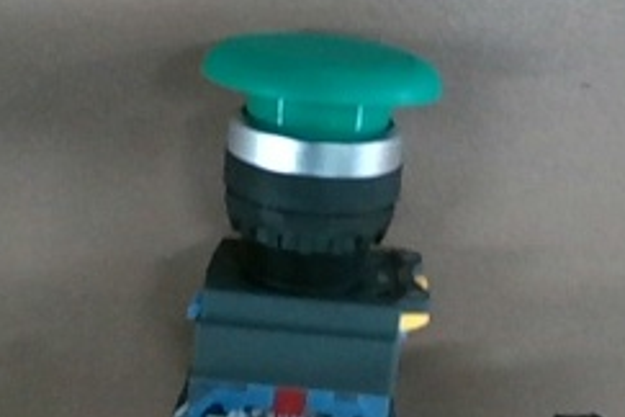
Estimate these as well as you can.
true length of the green-capped button at (322, 88) - 36 millimeters
